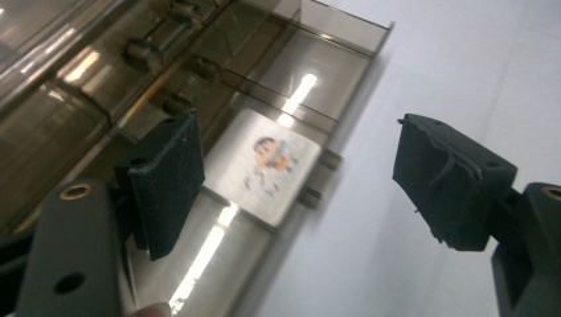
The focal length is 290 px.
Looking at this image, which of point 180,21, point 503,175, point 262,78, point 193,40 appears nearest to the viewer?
point 503,175

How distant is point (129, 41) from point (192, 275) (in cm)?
11.8

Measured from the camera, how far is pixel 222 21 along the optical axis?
0.146m

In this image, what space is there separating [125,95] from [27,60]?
0.034 metres

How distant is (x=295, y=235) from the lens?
0.162m

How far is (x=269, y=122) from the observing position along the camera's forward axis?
18.6 cm

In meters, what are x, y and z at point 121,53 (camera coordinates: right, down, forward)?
(-0.057, -0.038, 0.101)

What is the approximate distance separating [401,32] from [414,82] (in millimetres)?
49

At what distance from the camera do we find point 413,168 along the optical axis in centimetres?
9.9

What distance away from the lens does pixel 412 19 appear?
0.742 ft

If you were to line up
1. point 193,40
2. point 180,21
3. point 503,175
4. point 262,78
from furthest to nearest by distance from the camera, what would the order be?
point 262,78, point 193,40, point 180,21, point 503,175

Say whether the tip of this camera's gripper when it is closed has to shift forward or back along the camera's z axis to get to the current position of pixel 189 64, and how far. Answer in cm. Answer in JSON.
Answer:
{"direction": "forward", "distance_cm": 2.9}

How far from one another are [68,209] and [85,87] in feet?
0.168

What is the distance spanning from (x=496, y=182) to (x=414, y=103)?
13.4 centimetres

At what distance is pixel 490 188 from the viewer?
0.240 feet

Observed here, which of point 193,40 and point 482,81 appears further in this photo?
point 482,81

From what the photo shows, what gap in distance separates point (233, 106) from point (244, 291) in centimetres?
11.7

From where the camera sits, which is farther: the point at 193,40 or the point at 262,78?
the point at 262,78

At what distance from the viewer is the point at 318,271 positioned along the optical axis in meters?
0.154

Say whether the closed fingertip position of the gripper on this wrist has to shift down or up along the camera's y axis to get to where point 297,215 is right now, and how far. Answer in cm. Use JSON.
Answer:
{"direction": "down", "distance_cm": 3.8}

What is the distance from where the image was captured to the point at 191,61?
13.6 centimetres

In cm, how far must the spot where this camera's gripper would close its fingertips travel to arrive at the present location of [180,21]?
6.5

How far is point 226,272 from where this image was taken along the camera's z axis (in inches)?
6.07

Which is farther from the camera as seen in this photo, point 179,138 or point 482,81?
point 482,81

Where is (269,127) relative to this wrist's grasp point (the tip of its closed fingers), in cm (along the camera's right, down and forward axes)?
(-1.2, -1.5, 7.7)

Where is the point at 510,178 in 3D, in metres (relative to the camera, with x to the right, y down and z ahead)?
(0.058, 0.005, 0.072)

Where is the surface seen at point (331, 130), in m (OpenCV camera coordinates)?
(0.033, -0.019, 0.187)
